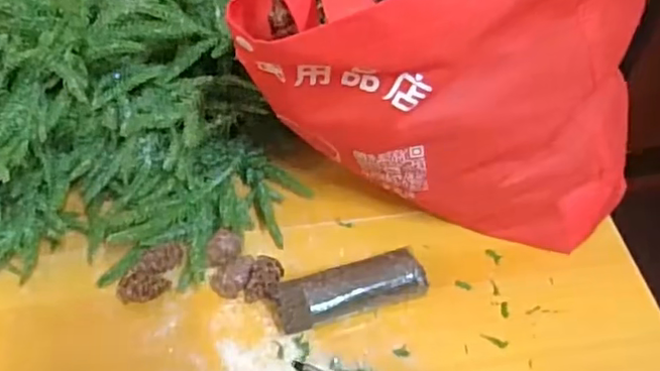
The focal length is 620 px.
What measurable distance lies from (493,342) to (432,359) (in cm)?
5.0

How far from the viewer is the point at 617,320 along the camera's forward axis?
468 millimetres

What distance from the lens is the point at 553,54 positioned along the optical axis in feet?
1.37

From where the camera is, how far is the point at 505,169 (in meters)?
0.45

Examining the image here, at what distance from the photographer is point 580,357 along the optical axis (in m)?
0.45

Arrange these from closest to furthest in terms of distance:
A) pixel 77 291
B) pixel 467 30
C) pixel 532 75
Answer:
1. pixel 467 30
2. pixel 532 75
3. pixel 77 291

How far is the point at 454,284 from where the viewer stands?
1.570 ft

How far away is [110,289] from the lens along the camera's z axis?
46.3 centimetres

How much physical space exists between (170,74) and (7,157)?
137mm

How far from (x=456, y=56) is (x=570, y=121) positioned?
12.7 centimetres

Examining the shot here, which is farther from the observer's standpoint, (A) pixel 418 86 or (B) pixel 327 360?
(B) pixel 327 360

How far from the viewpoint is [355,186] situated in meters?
0.54

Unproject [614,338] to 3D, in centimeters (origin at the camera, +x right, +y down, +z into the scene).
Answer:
(21.1, 11.3, 45.9)

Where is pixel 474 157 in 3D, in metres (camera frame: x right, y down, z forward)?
(0.101, -0.019, 0.432)

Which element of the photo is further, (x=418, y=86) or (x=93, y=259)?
(x=93, y=259)

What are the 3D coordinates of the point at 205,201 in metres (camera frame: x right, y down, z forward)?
(-0.095, 0.012, 0.473)

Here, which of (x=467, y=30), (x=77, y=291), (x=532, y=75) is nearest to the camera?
(x=467, y=30)

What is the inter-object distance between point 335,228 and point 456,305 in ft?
0.37

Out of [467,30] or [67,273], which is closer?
[467,30]

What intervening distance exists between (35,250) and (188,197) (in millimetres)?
121

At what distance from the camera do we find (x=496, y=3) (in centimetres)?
36.8

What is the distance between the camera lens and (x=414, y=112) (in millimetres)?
392

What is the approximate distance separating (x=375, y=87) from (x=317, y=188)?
164mm
